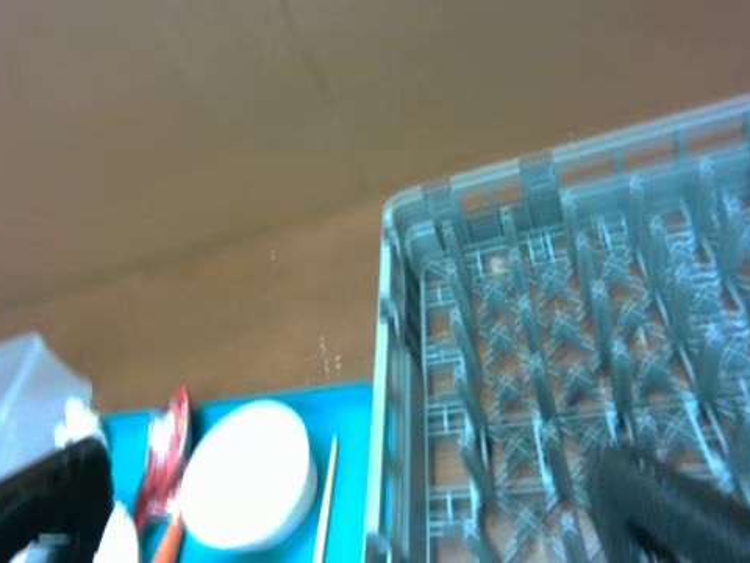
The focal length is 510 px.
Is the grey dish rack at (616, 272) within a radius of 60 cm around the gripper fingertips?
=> Yes.
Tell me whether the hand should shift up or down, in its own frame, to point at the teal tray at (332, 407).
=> Down.
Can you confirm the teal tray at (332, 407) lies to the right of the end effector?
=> No.
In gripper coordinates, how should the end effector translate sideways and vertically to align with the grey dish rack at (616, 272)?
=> Right: 23.7 cm, down: 11.2 cm.
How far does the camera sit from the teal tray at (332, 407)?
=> Approximately 48.4 cm.
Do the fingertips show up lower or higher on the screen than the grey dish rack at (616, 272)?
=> Lower.
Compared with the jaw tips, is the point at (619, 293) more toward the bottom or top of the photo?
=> Top.
